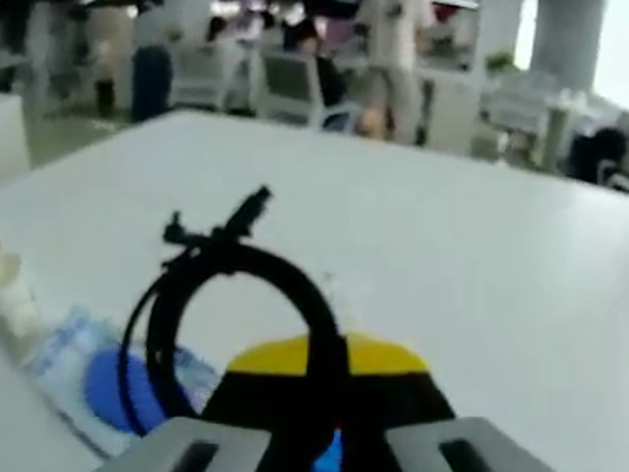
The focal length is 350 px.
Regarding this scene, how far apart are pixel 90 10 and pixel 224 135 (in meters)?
4.99

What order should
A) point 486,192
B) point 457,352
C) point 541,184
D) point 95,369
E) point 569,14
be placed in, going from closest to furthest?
point 95,369, point 457,352, point 486,192, point 541,184, point 569,14

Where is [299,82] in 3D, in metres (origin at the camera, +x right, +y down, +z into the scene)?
(-0.087, -0.850, 1.842)

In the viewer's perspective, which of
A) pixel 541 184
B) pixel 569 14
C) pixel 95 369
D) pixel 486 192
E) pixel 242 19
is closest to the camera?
pixel 95 369

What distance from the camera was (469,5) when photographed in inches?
166.04

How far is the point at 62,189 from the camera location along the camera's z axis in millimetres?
556

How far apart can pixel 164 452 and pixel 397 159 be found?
0.80 meters

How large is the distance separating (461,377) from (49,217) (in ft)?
2.05

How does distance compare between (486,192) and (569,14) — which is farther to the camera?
(569,14)

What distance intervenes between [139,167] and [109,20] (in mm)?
4984

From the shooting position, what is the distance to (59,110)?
3.84m

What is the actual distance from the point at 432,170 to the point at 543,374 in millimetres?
541

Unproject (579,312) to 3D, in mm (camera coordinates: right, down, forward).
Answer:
(347, 118, 368)

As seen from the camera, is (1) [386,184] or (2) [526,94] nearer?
(1) [386,184]

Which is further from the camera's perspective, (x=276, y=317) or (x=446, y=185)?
(x=446, y=185)

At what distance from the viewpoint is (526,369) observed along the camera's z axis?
0.31m

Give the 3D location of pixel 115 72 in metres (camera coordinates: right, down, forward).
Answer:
(-2.698, -2.072, 3.830)

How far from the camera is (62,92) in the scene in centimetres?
372.7

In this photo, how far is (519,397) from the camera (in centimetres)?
27.8

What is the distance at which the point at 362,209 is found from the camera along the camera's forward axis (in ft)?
1.91

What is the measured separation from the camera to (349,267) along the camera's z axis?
0.45 m

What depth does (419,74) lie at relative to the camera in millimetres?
2393

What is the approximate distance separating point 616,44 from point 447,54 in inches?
109.32
